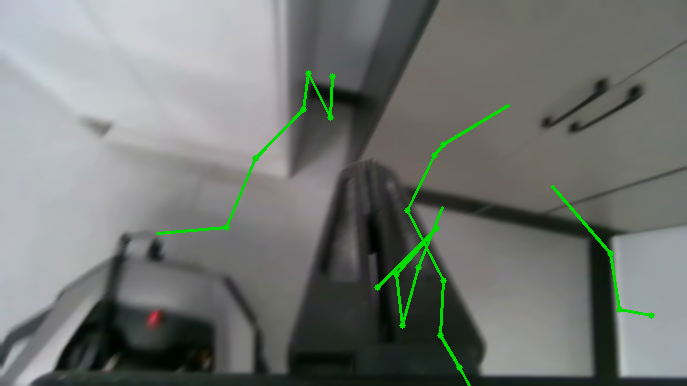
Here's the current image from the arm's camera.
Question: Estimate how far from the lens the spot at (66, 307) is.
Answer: 0.949 m

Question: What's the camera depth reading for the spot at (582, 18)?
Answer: 0.418 m

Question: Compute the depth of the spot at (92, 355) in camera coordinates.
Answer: 0.928 m

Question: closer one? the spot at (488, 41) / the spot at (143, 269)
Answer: The spot at (488, 41)

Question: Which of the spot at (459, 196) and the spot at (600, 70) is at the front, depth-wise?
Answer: The spot at (600, 70)

